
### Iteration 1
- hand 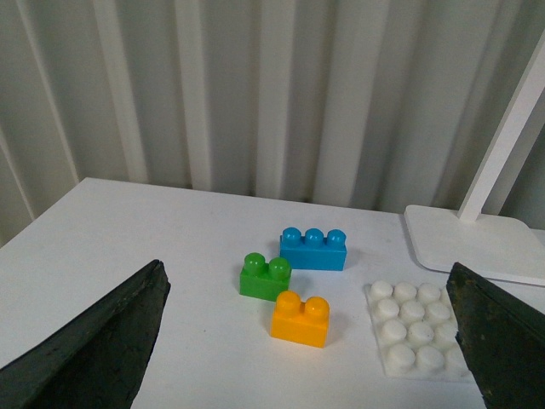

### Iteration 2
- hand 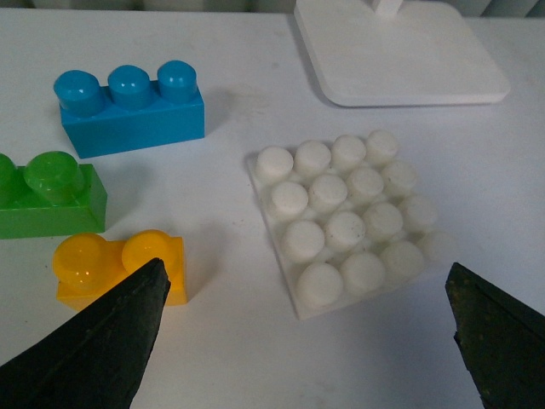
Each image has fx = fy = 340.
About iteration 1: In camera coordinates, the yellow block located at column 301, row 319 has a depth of 15.2 inches.
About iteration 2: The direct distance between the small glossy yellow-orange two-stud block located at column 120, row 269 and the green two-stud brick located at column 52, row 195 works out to 2.3 inches.
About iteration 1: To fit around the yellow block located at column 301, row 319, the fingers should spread 2.5 inches.
